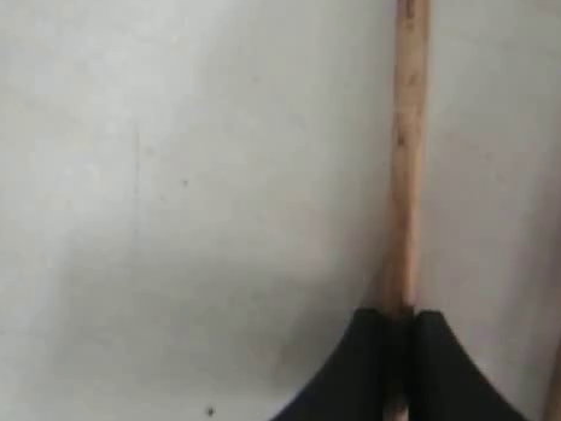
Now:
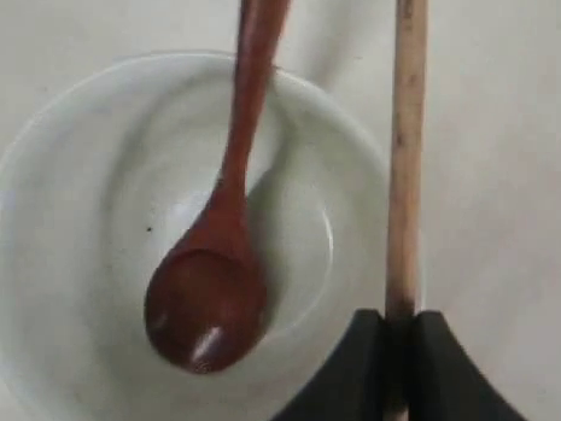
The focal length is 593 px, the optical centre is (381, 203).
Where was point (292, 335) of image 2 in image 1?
out of view
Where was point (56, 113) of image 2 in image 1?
out of view
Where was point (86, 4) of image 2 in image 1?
out of view
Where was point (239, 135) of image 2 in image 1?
out of view
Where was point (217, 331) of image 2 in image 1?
out of view
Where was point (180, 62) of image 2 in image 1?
out of view
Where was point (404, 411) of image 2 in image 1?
on the gripper
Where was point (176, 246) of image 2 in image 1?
out of view
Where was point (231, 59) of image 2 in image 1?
out of view
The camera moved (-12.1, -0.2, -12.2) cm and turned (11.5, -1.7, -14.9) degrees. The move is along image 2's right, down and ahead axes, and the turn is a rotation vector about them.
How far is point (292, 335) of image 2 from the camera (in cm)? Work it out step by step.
Match in image 1: out of view, so can't triangulate
Depth by eye ≈ 22.6 cm
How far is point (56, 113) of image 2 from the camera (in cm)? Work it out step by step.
Match in image 1: out of view, so can't triangulate
Depth by eye ≈ 17.7 cm
